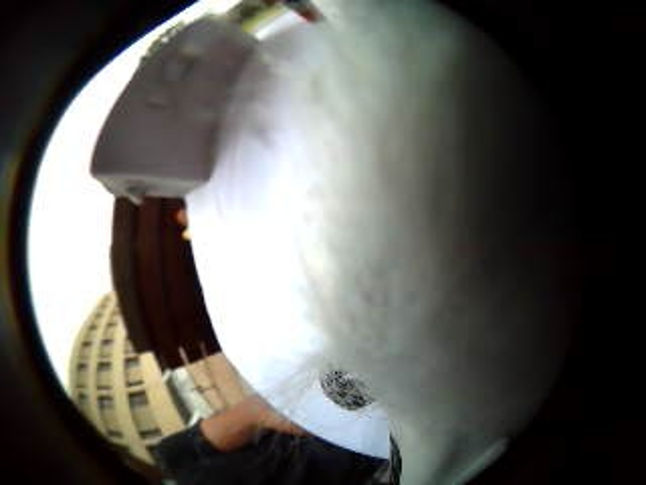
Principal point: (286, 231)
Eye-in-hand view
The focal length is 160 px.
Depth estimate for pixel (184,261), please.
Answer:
roughly 80.7 centimeters
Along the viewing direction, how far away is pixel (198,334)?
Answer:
roughly 80.9 centimeters
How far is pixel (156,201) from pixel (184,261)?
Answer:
roughly 38.9 centimeters
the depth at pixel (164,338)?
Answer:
roughly 66.1 centimeters
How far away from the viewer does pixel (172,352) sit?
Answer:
roughly 67.1 centimeters
